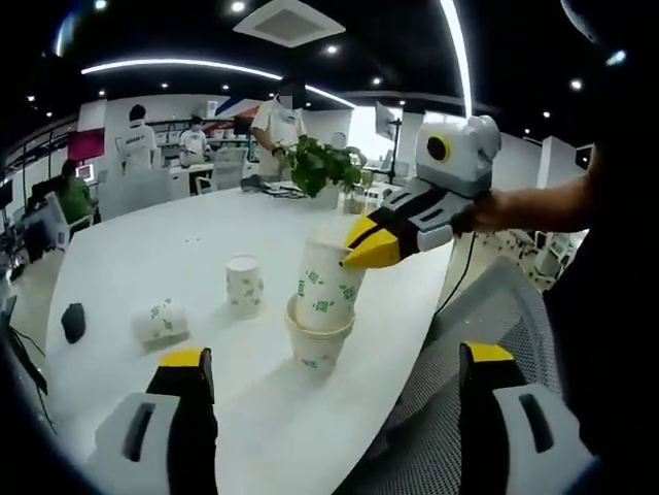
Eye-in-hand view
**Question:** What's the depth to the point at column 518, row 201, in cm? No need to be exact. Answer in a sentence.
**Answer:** From the viewpoint of this photo, the point at column 518, row 201 is 19 centimeters away.

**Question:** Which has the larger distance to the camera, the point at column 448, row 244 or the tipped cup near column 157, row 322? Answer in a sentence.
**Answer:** Of the point at column 448, row 244 and the tipped cup near column 157, row 322, the more remote from the camera is the point at column 448, row 244.

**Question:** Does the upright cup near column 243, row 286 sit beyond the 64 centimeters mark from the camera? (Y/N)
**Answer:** N

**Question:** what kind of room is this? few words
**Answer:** An open-plan office

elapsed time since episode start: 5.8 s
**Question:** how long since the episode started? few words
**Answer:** 5.8 seconds

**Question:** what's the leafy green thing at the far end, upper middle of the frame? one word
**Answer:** Plant

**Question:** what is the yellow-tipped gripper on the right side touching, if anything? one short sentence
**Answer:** It is touching a white paper cup with green print that sits in another cup.

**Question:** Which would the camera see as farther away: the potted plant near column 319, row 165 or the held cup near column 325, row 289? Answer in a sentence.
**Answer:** Given the potted plant near column 319, row 165 and the held cup near column 325, row 289, the farther one from the lens is the potted plant.

